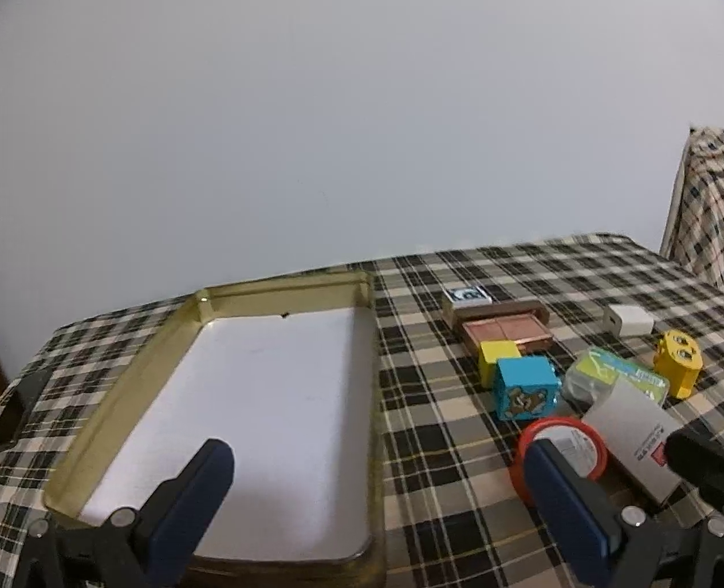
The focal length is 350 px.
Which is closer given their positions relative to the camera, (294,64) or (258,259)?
(294,64)

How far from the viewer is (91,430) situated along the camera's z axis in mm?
175

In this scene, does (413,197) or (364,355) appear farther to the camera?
(413,197)

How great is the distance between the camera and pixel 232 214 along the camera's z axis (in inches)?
19.40

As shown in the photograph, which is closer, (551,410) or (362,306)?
(551,410)

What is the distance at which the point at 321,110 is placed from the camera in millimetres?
447

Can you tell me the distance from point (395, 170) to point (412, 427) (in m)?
0.388

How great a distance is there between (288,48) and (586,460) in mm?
555

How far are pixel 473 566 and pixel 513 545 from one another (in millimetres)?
24

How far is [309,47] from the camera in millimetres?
404

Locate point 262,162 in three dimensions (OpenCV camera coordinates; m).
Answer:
(-0.142, -0.192, 0.468)

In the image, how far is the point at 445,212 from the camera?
53.4 cm

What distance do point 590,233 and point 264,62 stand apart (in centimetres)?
64.3

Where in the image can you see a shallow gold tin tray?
(370, 409)

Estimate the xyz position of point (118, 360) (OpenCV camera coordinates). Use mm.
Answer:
(-302, 71, 352)

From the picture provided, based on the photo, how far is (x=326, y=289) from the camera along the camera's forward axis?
0.366 m

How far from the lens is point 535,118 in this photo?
0.481 m

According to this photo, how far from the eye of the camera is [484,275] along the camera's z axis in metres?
0.454
